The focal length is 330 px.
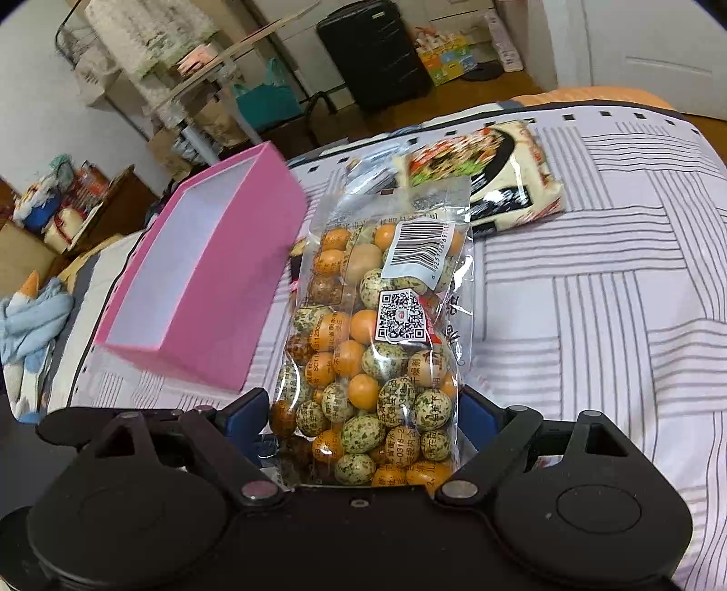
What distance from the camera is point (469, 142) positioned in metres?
0.290

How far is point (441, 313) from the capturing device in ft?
0.381

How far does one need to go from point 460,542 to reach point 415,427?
0.211 feet

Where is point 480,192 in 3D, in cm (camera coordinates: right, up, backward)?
(10.7, 10.6, -26.8)

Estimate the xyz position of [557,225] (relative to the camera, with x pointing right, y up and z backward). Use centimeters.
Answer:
(17.7, 7.8, -25.4)

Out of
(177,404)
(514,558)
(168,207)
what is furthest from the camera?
(168,207)

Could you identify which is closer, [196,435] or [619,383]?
[196,435]

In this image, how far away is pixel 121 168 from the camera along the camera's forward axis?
1.390 meters

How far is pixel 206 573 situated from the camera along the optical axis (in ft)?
0.114

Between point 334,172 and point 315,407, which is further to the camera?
point 334,172

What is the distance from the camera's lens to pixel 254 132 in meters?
1.215

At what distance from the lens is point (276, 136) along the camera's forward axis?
1430 mm

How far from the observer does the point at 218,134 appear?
1387 millimetres

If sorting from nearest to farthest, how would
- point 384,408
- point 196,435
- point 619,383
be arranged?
point 196,435, point 384,408, point 619,383

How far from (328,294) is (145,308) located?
0.400 metres

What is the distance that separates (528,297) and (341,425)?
0.195 m

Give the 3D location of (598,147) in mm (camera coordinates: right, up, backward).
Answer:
(265, 184, -268)

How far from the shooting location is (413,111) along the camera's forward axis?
1.276 m

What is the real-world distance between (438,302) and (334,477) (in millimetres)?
72

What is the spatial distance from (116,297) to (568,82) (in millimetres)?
1405

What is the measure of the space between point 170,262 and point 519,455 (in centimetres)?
51.4

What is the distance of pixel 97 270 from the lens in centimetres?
81.4

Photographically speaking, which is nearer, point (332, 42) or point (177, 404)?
point (177, 404)
